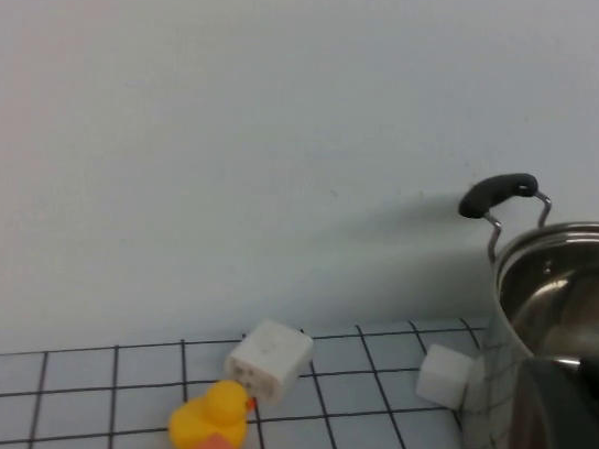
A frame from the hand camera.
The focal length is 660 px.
Question: Give the 3D distance separating pixel column 273, row 12 and pixel column 372, row 368.
A) 14.4 cm
B) 29.8 cm
Answer: B) 29.8 cm

Question: Between pixel column 224, row 215 and pixel column 1, row 98, which is further from where the shot was taken?
A) pixel column 224, row 215
B) pixel column 1, row 98
Answer: A) pixel column 224, row 215

Question: Camera-to-pixel column 267, row 422 range?
A) 49.0 cm
B) 23.8 cm
C) 11.5 cm
Answer: A) 49.0 cm

Question: I'm checking: pixel column 273, row 12 further than 30 cm from the camera?
A) No
B) Yes
Answer: B) Yes

